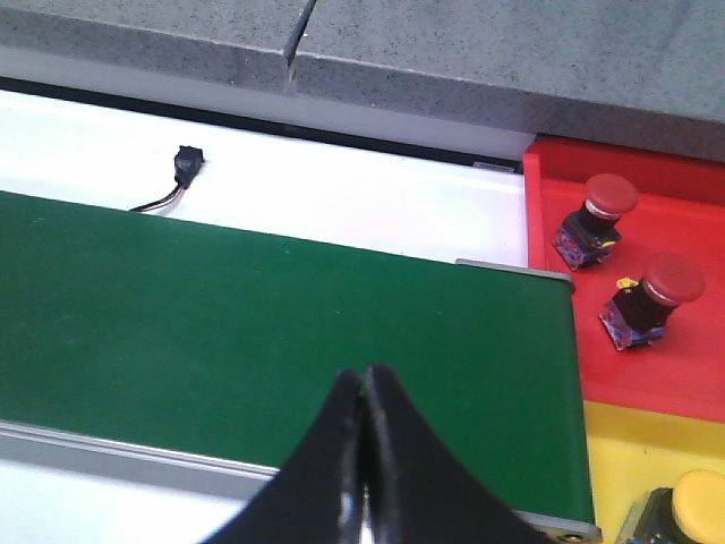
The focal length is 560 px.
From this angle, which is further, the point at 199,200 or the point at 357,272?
the point at 199,200

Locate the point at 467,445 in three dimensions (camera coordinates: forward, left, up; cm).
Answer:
(29.6, -5.7, -9.9)

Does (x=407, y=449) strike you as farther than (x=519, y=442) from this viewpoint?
No

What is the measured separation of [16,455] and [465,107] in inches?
15.74

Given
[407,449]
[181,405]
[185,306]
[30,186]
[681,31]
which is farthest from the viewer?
[681,31]

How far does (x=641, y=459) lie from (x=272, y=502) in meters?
0.37

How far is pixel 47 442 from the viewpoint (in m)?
0.29

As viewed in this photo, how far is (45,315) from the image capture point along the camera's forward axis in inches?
12.74

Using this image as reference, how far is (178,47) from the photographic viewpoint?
46.7 centimetres

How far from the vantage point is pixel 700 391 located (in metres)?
0.40

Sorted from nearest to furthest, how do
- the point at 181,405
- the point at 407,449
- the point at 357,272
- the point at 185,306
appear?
the point at 407,449 → the point at 181,405 → the point at 185,306 → the point at 357,272

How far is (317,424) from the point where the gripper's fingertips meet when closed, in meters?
0.03

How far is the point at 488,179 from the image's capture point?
1.700 feet

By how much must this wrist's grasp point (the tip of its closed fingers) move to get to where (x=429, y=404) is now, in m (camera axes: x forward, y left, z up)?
(0.192, -0.036, -0.048)

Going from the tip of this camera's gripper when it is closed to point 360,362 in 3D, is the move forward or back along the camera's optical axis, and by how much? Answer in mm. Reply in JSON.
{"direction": "forward", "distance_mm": 204}

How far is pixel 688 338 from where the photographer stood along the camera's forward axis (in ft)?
1.38

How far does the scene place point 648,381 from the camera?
398 mm

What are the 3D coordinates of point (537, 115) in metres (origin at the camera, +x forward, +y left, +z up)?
(0.462, -0.147, 0.118)

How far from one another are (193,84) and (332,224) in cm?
18.6

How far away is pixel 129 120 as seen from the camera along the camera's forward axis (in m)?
0.53

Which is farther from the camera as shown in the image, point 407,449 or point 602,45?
point 602,45

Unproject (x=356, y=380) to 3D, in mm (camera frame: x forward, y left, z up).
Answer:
(105, 1, -23)

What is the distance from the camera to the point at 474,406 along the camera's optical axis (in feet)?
1.01

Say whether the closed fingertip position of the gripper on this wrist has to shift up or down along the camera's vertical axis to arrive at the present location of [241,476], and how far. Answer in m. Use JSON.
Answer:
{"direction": "down", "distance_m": 0.079}

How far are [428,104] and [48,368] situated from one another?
0.34 m

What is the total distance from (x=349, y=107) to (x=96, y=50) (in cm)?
22.3

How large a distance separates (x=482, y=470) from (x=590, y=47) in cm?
38.4
